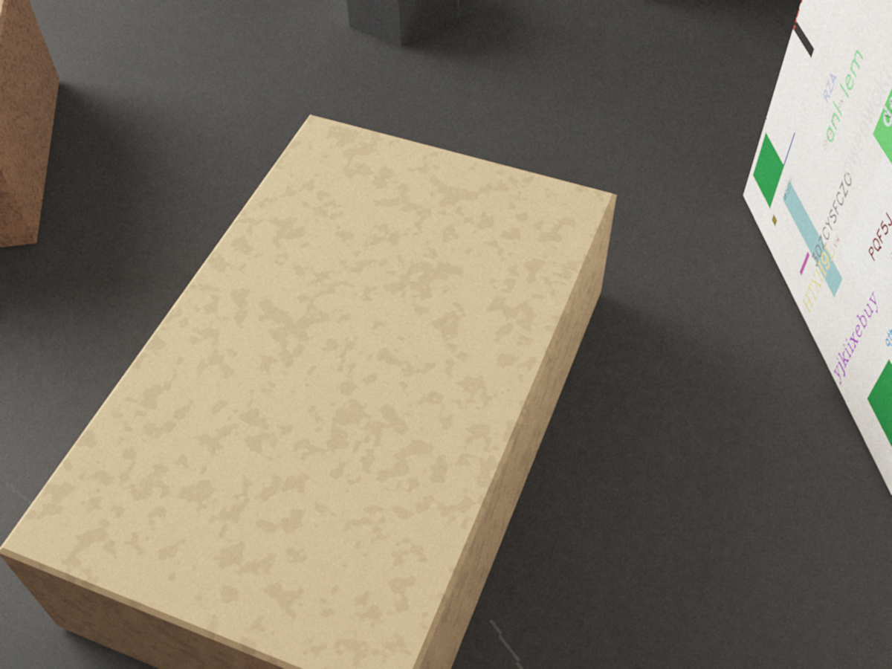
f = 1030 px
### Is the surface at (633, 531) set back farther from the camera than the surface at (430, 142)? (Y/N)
N.

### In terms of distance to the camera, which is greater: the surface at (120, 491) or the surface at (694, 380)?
The surface at (694, 380).

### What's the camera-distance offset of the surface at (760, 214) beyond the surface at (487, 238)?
4 centimeters.

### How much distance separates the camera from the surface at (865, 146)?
20 centimeters.

